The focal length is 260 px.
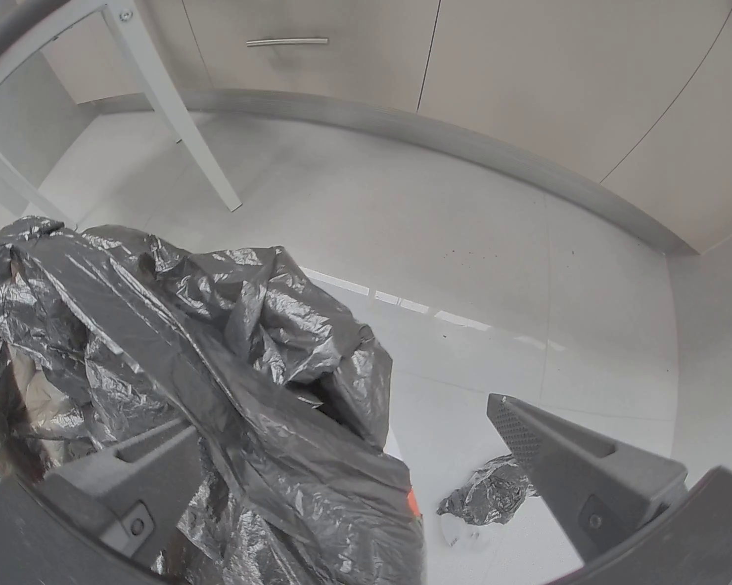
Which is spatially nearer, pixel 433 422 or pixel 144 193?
pixel 433 422

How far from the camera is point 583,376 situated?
364mm

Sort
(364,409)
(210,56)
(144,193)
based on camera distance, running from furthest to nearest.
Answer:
1. (144,193)
2. (210,56)
3. (364,409)

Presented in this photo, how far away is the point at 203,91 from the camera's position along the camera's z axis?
472 mm

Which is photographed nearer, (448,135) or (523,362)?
(523,362)

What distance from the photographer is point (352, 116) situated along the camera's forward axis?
479mm

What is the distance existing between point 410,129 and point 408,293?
1.158ft

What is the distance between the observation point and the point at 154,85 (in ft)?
0.60

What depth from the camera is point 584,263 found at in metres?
0.44

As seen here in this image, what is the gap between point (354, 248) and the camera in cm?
41.7

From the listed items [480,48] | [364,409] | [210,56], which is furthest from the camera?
[210,56]

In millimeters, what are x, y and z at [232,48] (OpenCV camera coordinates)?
(-249, -450, 315)

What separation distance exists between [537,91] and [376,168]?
12.59 inches

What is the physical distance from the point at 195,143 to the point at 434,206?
16.20 inches

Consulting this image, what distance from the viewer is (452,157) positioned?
502 millimetres

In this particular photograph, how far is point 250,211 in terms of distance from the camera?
0.43 m

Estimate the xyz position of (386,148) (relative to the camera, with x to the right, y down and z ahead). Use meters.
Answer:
(0.045, -0.308, 0.499)

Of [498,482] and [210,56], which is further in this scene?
[210,56]

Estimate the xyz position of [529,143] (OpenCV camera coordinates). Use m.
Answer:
(0.290, -0.255, 0.359)

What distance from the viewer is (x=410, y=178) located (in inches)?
18.64

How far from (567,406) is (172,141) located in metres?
1.04

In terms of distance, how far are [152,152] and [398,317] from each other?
28.91 inches

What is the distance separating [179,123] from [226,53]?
0.25 metres
